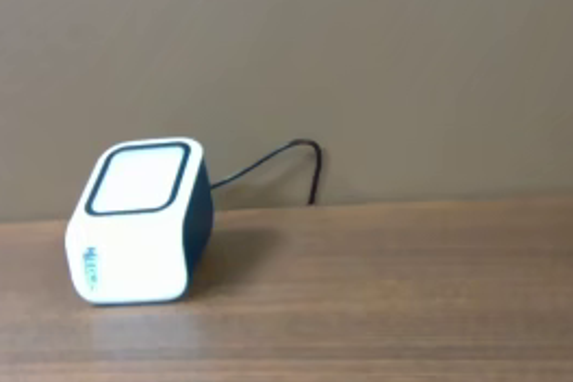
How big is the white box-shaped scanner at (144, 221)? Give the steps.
Physical size ≈ 10.4 cm
Edge pixels: (70, 221), (211, 221)
Size in the image = 211 − 70 = 141 px
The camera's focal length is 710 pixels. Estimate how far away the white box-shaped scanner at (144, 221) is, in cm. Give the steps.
Distance from the camera = focal length × physical size / size in the image = 710 × 10.4 / 141 = 52.4 cm
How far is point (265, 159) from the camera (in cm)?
63.6
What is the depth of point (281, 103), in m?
0.609
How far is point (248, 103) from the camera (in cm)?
61.3
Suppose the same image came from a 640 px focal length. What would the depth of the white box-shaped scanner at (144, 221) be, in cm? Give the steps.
Distance from the camera = focal length × physical size / size in the image = 640 × 10.4 / 141 = 47.2 cm
